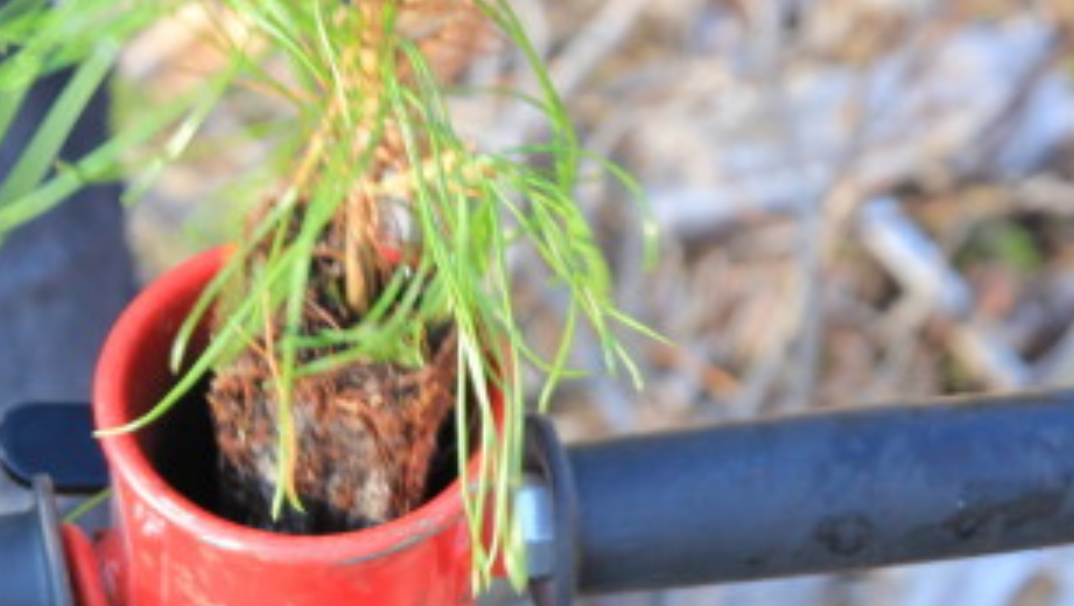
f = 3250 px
<question>Along the viewing direction, how far away is the surface at (x=613, y=562) in cm? Format: JSON</question>
<answer>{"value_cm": 64.2}</answer>
<question>Would you say the planting tube opening lies more than 100 cm from where the camera is? Format: JSON</question>
<answer>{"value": false}</answer>
<question>Calculate the distance from the surface at (x=613, y=562) to the planting tube opening at (x=190, y=436). [cm] Format: JSON</question>
<answer>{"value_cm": 9.1}</answer>
<question>distance from camera to the surface at (x=491, y=362) in cm? Format: JSON</question>
<answer>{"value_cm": 63.2}</answer>
<question>the depth at the surface at (x=306, y=408) in cm? Format: JSON</question>
<answer>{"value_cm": 62.7}</answer>
